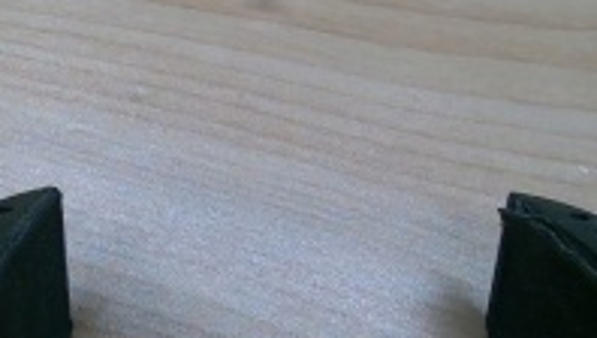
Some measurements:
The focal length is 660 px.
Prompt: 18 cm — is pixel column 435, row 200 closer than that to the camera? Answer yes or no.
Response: Yes.

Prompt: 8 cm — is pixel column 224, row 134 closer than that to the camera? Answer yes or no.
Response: No.

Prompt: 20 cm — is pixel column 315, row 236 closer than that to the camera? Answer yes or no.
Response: Yes.

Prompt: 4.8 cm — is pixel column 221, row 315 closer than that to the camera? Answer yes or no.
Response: No.

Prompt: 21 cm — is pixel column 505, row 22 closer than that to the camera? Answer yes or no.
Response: Yes.

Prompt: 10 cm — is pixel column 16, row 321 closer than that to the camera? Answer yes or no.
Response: Yes.

